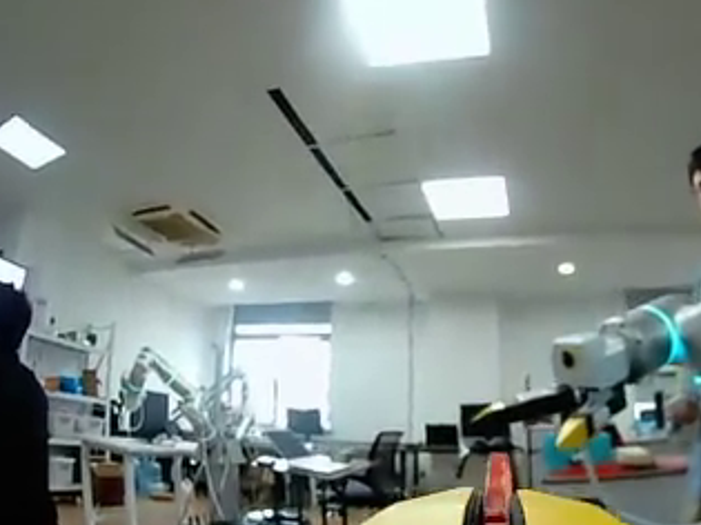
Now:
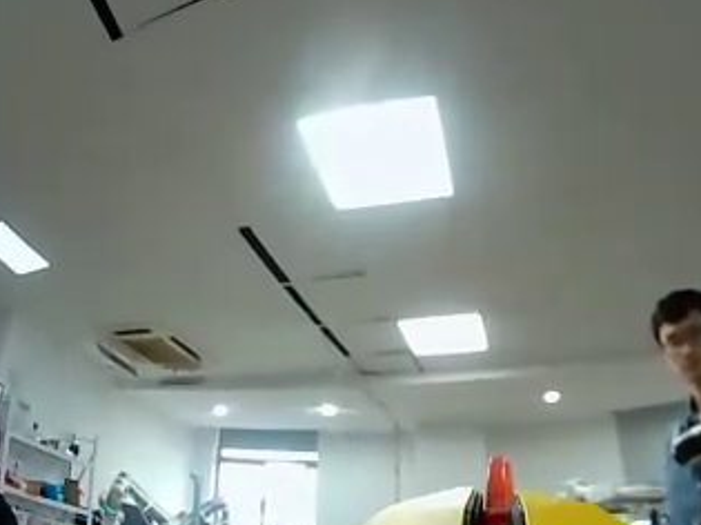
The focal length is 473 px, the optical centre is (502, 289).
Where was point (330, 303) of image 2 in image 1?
[355, 165]
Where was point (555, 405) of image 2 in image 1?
[569, 278]
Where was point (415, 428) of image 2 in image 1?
[430, 297]
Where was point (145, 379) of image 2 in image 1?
[162, 259]
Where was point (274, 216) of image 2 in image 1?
[305, 77]
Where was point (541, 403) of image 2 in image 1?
[556, 275]
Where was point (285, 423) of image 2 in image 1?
[301, 296]
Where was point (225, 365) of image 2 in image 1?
[244, 237]
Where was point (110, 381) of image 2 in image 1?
[126, 266]
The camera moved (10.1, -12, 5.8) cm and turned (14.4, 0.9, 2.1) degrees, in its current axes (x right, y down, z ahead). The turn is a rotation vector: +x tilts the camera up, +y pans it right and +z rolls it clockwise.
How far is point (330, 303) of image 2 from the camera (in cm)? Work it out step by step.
Match in image 1: (355, 165)
Lens distortion: too large to triangulate
Depth ~ 300.0 cm
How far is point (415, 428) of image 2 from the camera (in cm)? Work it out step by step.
Match in image 1: (430, 297)
Lens distortion: small
Corrected for the turn = (430, 297) rotated by (-14.4, -0.9, -2.1) degrees = (422, 422)
Shift in x = 422 - 415 = 7 px, too small to triangulate
Depth ~ 530.3 cm
